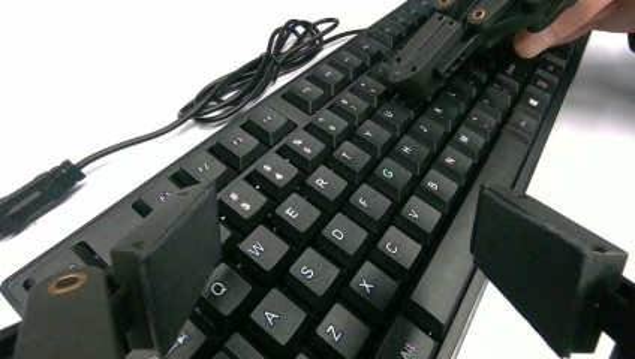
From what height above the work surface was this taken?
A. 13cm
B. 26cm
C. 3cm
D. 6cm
A

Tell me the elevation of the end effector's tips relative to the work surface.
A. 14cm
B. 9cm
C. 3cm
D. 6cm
C

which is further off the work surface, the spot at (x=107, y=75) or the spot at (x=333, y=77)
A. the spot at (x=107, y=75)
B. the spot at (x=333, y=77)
B

